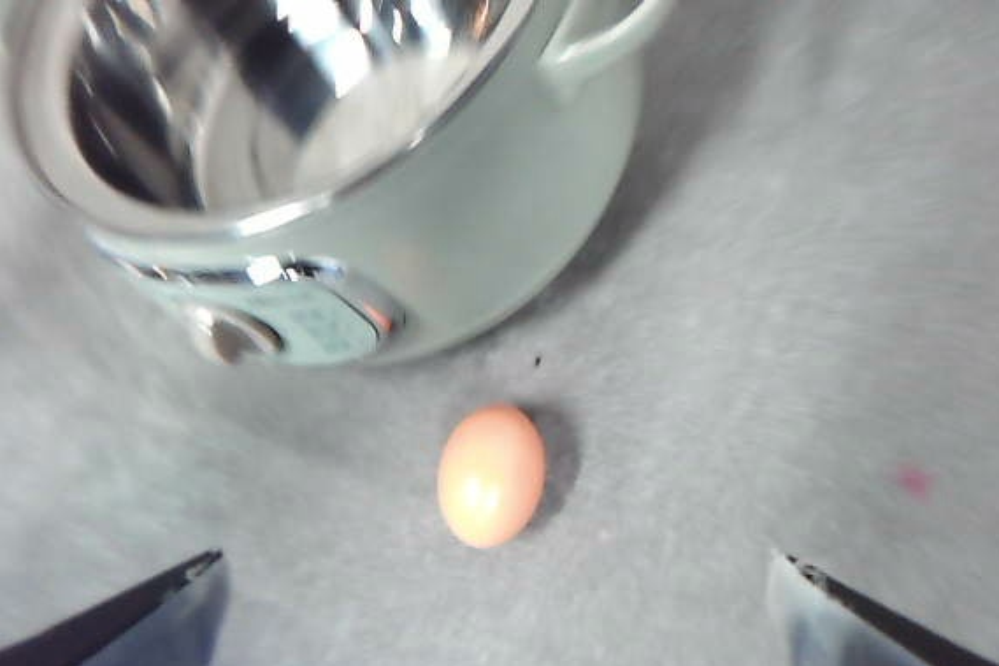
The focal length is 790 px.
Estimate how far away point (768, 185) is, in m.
0.347
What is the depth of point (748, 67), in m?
0.368
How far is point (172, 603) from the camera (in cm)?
10.6
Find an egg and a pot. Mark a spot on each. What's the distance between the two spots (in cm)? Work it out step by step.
Egg: pixel (494, 457), depth: about 31.1 cm
Pot: pixel (350, 180), depth: about 24.5 cm
Difference across the image: about 9.9 cm
Depth difference = 31.1 - 24.5 = 6.6 cm
Distance = sqrt(difference across the image^2 + depth difference^2) = sqrt(9.9^2 + 6.6^2) = 11.9 cm
